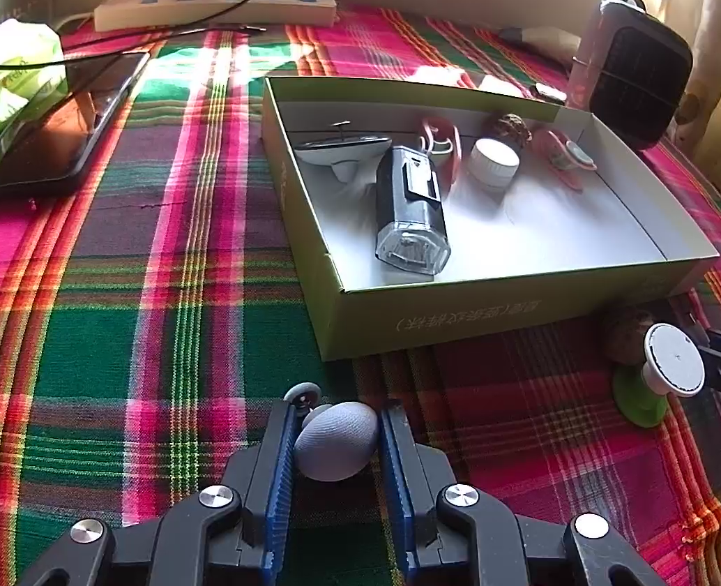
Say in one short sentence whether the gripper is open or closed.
The gripper is partly open, with a gap between its jaws.

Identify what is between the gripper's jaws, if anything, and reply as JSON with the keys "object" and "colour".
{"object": "rounded, textured object", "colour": "grey"}

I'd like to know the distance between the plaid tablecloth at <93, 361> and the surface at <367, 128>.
Approximately 0.189 m

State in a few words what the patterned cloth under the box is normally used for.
Covering a table

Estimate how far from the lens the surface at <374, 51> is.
Approximately 0.340 m

